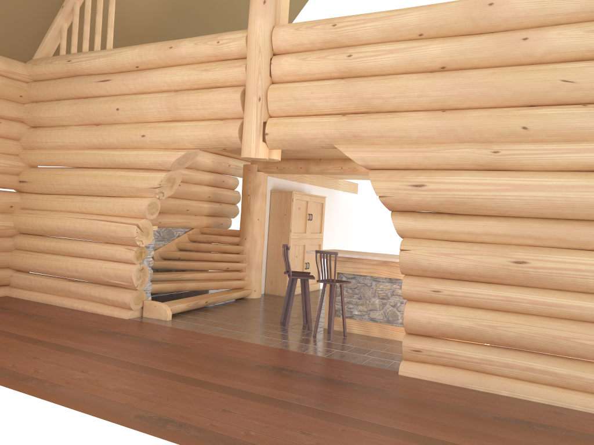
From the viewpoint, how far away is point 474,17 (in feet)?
19.5

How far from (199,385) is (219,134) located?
12.2 ft

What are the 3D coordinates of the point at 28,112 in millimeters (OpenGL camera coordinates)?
(-4999, 2044, -9565)

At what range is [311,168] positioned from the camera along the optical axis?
415 inches

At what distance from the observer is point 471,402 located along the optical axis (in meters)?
5.29

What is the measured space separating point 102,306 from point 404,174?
216 inches

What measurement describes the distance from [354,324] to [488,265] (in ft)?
10.0

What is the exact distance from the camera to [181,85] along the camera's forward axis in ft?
26.4

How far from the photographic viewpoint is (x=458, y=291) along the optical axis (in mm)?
5907

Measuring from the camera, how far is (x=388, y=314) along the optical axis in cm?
805

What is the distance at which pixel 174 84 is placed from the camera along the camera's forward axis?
26.6ft

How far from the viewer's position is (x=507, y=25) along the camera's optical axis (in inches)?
231

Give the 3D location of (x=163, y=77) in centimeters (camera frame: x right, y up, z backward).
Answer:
(-210, 229, -813)

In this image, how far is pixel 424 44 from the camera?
624 cm

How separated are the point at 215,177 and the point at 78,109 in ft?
12.3

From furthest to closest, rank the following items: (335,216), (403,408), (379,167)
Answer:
(335,216)
(379,167)
(403,408)

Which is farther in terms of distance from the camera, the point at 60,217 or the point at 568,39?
the point at 60,217

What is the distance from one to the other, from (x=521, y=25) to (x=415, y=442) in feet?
15.1

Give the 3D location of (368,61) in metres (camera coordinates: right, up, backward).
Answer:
(0.91, 2.05, -6.57)

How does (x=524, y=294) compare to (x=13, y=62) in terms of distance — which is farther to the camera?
(x=13, y=62)

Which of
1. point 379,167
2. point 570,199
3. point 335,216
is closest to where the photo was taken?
point 570,199

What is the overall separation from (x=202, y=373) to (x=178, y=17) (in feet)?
28.0
